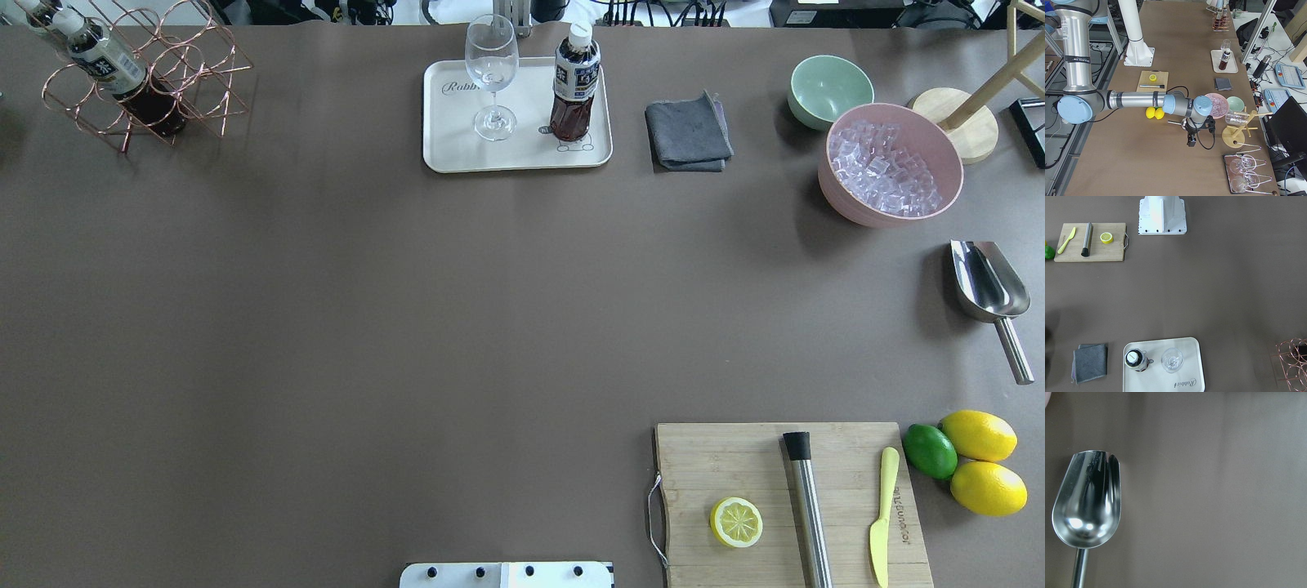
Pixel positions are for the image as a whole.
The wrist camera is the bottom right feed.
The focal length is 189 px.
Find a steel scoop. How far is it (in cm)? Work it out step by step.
Location: (1088, 502)
Opposite edges: (1053, 507), (1116, 529)
Size in pixels = √((1116 − 1053)² + (529 − 507)²) = 67 px
Actual size ≈ 9.7 cm
Depth = focal length × actual size / size in pixels = 189 × 9.7 / 67 = 27.4 cm
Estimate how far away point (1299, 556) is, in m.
0.362
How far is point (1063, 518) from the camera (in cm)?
28.1
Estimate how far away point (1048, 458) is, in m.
0.304
